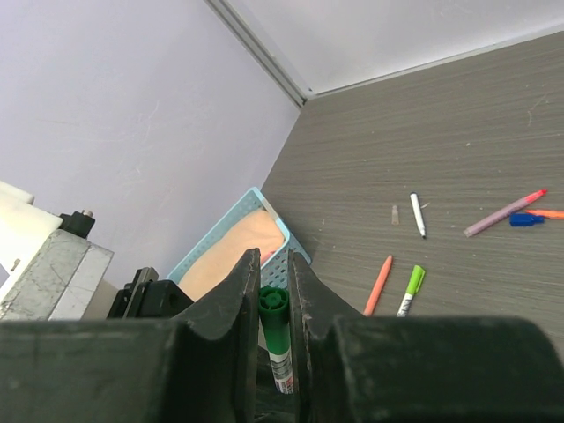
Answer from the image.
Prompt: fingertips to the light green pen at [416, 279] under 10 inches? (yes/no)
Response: No.

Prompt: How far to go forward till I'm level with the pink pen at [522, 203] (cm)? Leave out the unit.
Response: 20.4

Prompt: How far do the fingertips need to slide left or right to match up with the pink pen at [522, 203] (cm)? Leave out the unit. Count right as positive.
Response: 30.7

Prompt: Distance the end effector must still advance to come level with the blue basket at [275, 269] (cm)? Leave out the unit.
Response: 22.4

